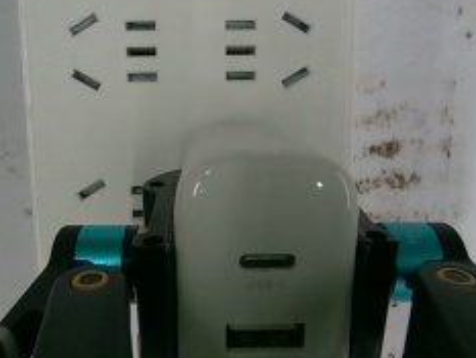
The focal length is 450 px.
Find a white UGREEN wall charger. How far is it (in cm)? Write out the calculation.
Pixel: (264, 226)
Edges: (178, 276), (352, 276)
Size in the image = 352 - 178 = 174 px
Actual size ~ 3.0 cm
Distance = focal length * actual size / size in the image = 450 * 3.0 / 174 = 7.8 cm
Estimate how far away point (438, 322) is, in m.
0.06
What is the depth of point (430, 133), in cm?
14.6
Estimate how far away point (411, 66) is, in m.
0.14
